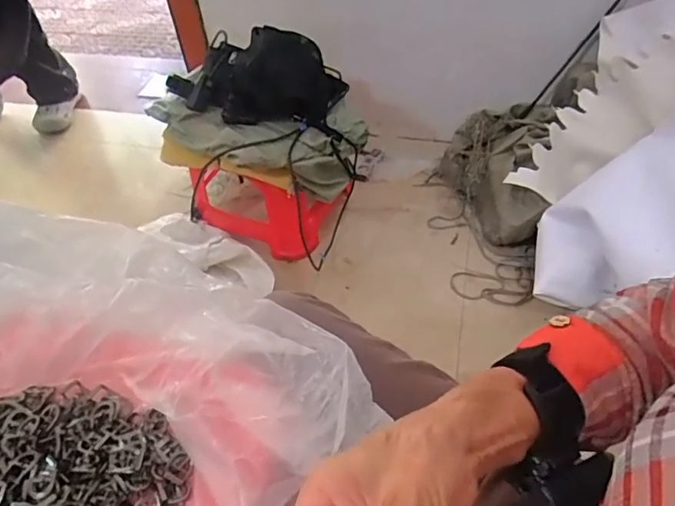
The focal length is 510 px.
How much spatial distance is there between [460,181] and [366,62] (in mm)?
560

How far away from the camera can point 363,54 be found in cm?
151.7

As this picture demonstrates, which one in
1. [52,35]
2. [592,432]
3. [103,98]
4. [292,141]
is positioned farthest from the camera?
[52,35]

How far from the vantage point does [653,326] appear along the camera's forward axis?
0.322 meters

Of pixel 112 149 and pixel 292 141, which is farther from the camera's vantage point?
pixel 112 149

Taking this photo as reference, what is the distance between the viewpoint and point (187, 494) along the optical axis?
33.4cm

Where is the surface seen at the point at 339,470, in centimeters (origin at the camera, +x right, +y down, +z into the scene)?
(0.1, 10.2, 23.6)

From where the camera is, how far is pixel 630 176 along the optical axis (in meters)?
0.963

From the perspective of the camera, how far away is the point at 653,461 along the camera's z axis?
8.36 inches

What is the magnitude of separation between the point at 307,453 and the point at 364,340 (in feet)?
0.509

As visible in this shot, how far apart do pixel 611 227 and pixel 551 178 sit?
0.554 ft

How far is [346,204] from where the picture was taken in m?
1.241

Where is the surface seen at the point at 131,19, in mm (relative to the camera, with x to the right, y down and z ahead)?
(-836, -945, 2047)

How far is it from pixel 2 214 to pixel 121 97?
1.427m

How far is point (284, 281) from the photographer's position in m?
1.074

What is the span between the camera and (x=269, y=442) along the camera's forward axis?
0.322 m

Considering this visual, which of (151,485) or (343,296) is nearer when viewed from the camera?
(151,485)

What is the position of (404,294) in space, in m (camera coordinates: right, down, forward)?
(0.139, 0.085, 1.045)

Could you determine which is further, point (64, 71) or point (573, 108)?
point (64, 71)

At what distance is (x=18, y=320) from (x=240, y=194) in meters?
0.977

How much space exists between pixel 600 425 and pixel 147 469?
291 millimetres

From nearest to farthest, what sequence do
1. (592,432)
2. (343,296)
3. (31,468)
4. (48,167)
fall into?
(592,432), (31,468), (343,296), (48,167)

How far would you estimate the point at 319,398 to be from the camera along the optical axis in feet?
1.087
